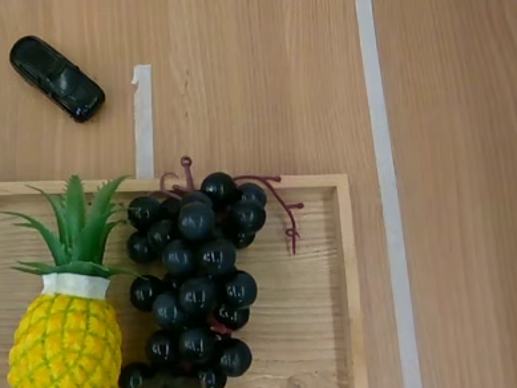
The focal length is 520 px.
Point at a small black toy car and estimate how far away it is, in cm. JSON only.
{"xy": [33, 57], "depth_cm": 33.5}
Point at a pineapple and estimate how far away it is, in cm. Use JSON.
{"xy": [65, 352], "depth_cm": 25.9}
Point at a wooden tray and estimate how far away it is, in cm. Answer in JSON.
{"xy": [305, 387], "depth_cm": 31.8}
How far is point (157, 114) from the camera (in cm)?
35.5
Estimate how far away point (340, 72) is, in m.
0.367
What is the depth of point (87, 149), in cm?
34.8
